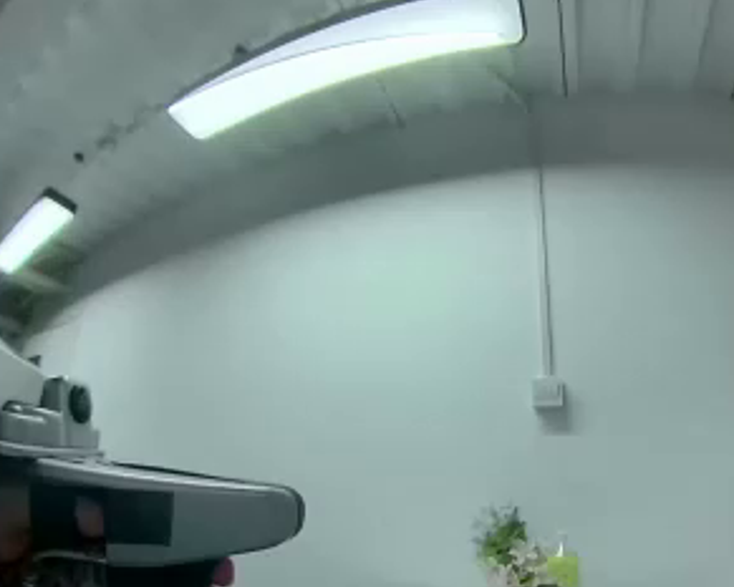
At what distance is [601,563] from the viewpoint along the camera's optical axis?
2.313 feet

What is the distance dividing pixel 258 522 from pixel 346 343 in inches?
50.57

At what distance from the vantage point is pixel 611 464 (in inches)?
31.79

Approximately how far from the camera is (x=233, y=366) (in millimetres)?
1695

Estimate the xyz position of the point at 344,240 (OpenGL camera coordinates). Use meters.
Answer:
(-0.093, 0.211, -1.657)

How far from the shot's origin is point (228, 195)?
7.479 ft

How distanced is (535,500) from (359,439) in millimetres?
614

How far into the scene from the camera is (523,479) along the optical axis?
920 mm

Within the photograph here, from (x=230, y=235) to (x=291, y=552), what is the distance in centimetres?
149.7

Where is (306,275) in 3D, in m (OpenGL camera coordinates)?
(-0.244, 0.072, -1.678)

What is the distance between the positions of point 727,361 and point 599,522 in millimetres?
627

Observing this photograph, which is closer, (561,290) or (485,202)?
(561,290)

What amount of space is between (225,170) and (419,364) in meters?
1.726

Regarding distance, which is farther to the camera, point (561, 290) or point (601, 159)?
point (601, 159)

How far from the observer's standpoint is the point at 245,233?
203.0 cm

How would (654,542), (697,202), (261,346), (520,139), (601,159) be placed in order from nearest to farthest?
(654,542) < (697,202) < (601,159) < (520,139) < (261,346)

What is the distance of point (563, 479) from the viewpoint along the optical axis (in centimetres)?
86.0

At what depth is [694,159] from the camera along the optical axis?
3.522ft

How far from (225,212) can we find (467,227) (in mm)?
1386

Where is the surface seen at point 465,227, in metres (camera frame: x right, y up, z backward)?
(0.338, 0.245, -1.392)

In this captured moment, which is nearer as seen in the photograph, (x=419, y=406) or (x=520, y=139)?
(x=419, y=406)

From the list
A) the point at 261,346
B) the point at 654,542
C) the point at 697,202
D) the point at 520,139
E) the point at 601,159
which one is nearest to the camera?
the point at 654,542

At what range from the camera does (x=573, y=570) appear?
631mm
